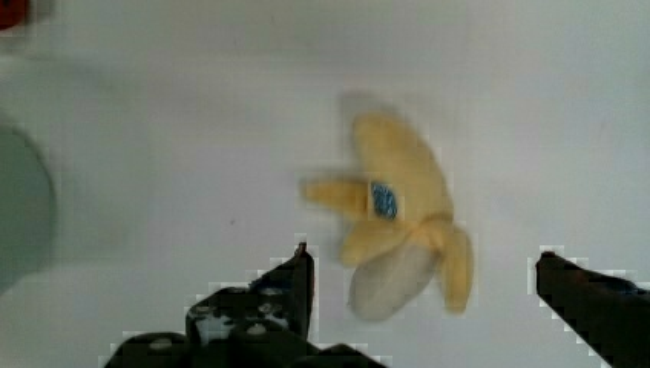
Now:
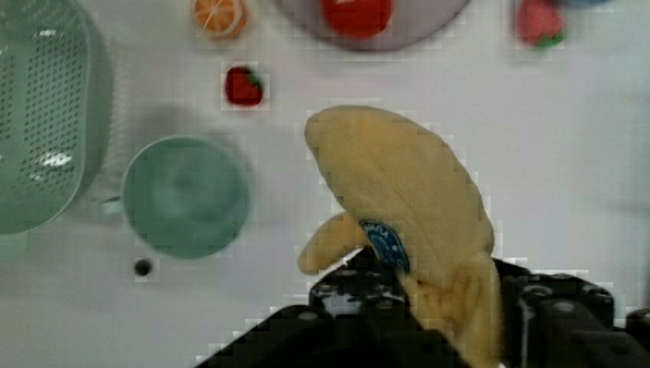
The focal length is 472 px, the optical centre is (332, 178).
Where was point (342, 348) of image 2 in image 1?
on the gripper
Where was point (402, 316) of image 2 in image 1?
on the gripper
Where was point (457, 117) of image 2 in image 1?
out of view
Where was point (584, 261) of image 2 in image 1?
out of view
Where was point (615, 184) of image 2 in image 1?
out of view
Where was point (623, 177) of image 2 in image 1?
out of view
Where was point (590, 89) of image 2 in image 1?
out of view
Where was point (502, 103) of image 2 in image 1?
out of view
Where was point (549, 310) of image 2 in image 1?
on the gripper
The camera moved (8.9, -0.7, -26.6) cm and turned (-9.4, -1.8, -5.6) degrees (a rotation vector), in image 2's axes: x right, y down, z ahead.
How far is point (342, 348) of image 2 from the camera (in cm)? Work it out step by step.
Match in image 1: it moves with the camera, so can't triangulate
Estimated depth ≈ 10.5 cm
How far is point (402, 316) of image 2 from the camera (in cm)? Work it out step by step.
Match in image 1: it moves with the camera, so can't triangulate
Estimated depth ≈ 10.7 cm
